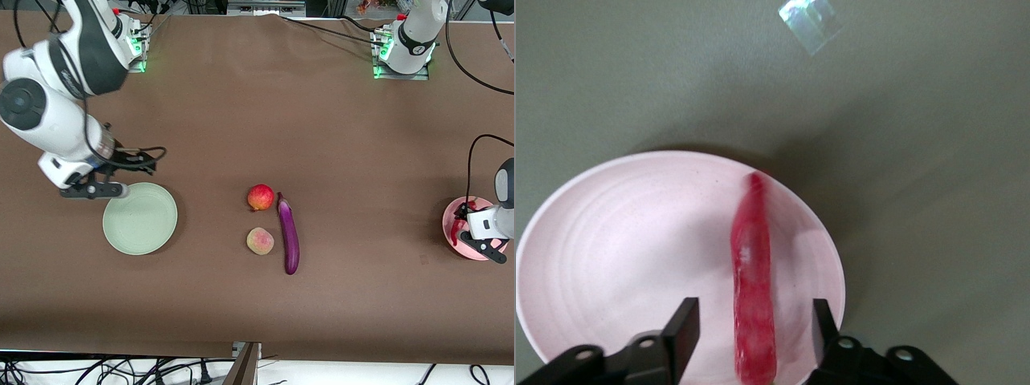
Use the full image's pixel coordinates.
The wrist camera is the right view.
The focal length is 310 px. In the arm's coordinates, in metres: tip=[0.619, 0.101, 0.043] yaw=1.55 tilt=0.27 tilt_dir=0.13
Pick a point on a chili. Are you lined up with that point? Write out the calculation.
Chili: pixel (750, 273)
Where the gripper would land: (756, 289)
Gap right in the image ~ -0.003 m
Gap up in the image ~ 0.011 m
Image right, in the arm's axes = (cos(yaw), sin(yaw)) = (cos(1.55), sin(1.55)) = (0.021, 1.000)
Image up, in the arm's axes = (-sin(yaw), cos(yaw)) = (-1.000, 0.021)
Move = gap right * image right + gap up * image up = -0.003 * (0.021, 1.000) + 0.011 * (-1.000, 0.021) = (-0.011, -0.003) m
Target = tip + move = (0.619, 0.101) + (-0.011, -0.003) = (0.608, 0.098) m
Distance to move = sqrt((-0.011)**2 + (-0.003)**2) = 0.011 m
Lined up (within 0.02 m)? 0.011 < 0.02, so yes
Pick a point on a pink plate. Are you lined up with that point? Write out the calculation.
Pink plate: pixel (620, 257)
Where the gripper would land: (756, 289)
Gap right in the image ~ -0.086 m
Gap up in the image ~ 0.012 m
Image right, in the arm's axes = (cos(yaw), sin(yaw)) = (cos(1.55), sin(1.55)) = (0.021, 1.000)
Image up, in the arm's axes = (-sin(yaw), cos(yaw)) = (-1.000, 0.021)
Move = gap right * image right + gap up * image up = -0.086 * (0.021, 1.000) + 0.012 * (-1.000, 0.021) = (-0.014, -0.086) m
Target = tip + move = (0.619, 0.101) + (-0.014, -0.086) = (0.605, 0.015) m
Distance to move = sqrt((-0.014)**2 + (-0.086)**2) = 0.087 m
Lined up (within 0.02 m)? 0.087 >= 0.02, so no
